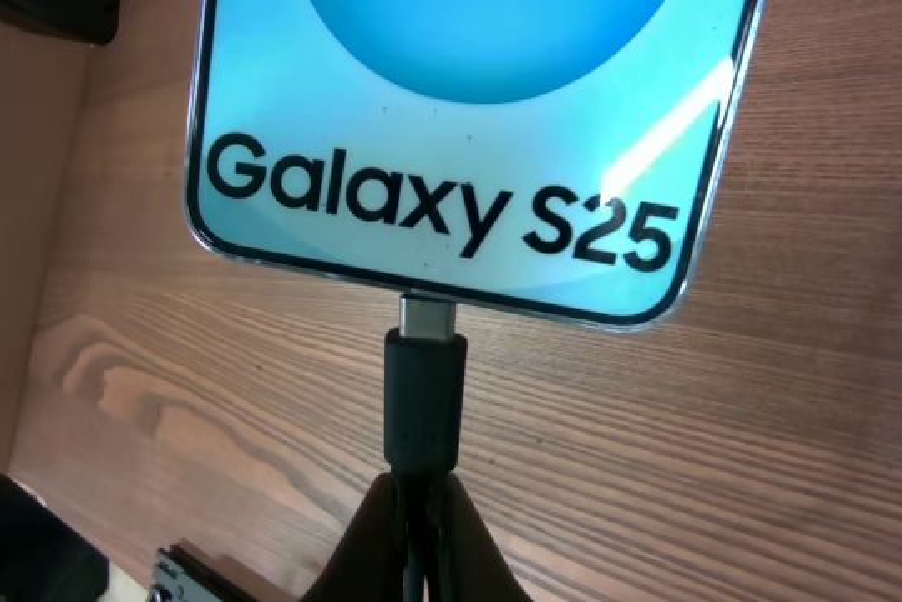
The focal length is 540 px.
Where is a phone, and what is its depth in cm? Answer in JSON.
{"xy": [455, 149], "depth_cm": 7.3}
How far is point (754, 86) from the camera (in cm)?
28.6
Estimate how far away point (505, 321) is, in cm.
34.7
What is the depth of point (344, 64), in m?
0.074
